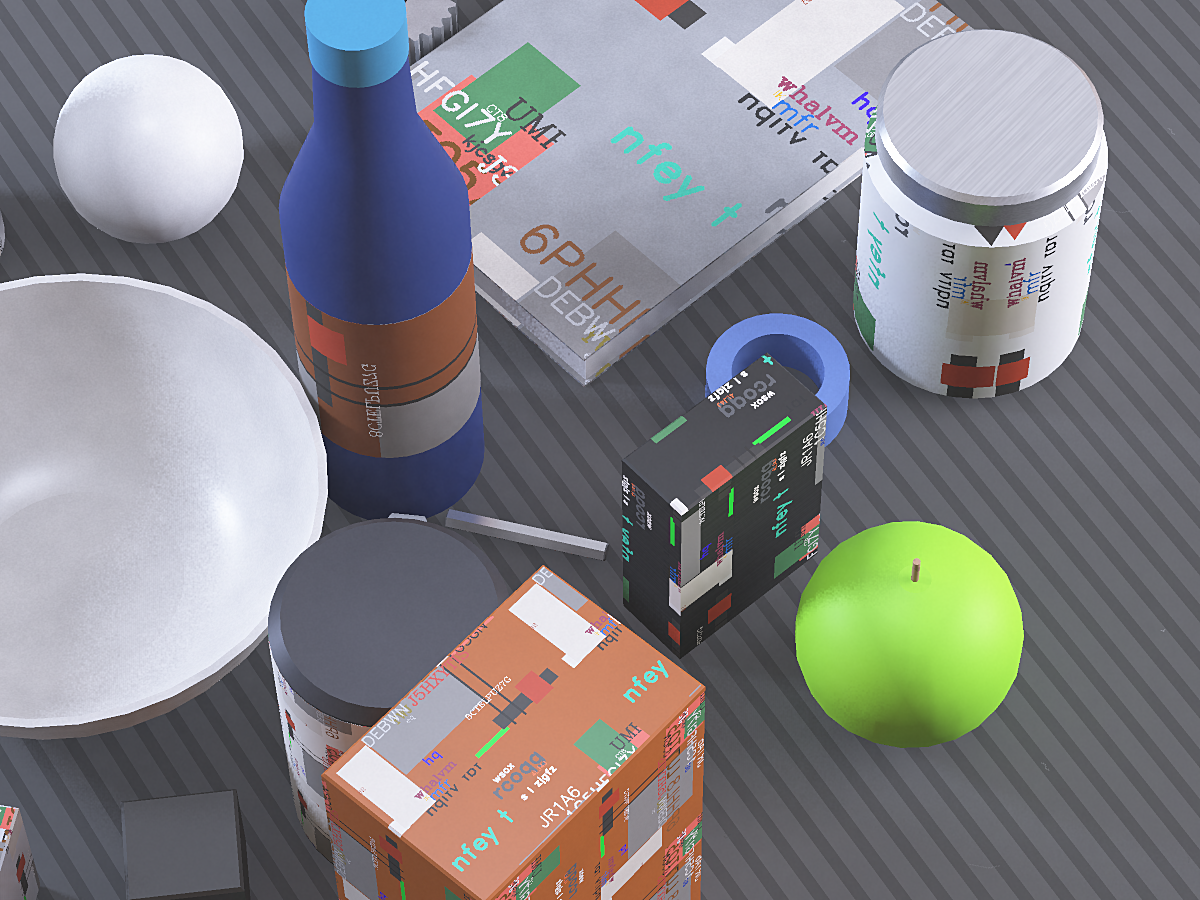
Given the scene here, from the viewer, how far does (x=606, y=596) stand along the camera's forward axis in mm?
1292

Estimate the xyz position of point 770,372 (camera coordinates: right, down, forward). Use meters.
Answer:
(0.055, -0.025, 1.234)

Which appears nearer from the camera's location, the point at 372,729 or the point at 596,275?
the point at 372,729

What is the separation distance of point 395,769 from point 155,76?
0.362 metres

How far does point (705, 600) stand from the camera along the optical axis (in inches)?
49.62

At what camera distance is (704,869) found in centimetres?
123.4

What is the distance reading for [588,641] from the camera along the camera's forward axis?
3.565 ft

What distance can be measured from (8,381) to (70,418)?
0.081 feet

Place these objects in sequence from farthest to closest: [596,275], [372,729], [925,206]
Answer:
[596,275] > [925,206] > [372,729]

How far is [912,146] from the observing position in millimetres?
1255

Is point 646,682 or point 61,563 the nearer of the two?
point 646,682

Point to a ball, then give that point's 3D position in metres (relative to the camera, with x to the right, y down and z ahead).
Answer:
(148, 149), at (-0.156, -0.104, 1.326)

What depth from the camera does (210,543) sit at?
1298mm

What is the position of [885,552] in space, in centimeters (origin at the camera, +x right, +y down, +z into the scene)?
(9.1, 3.3, 122.3)

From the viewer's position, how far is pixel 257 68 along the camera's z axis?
1.423 meters

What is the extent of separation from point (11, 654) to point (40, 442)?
0.265ft

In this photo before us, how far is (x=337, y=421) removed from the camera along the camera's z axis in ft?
4.157

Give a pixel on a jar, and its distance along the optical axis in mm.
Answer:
(979, 213), 1248 mm

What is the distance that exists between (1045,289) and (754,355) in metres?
0.110
